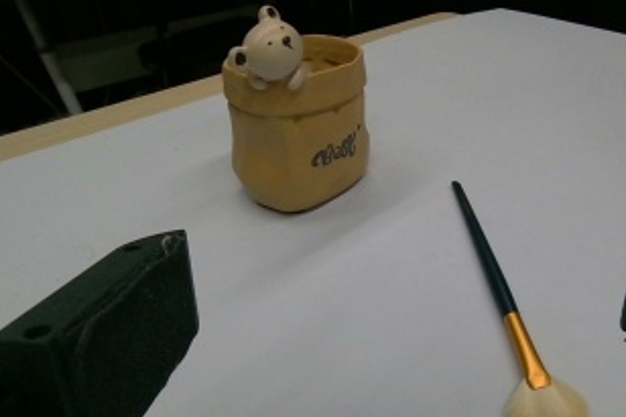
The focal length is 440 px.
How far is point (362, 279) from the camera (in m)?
0.218
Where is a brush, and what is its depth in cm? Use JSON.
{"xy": [547, 407], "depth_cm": 15.8}
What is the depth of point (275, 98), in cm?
21.5
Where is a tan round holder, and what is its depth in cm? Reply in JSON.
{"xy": [297, 127], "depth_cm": 22.6}
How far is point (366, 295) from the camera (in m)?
0.210
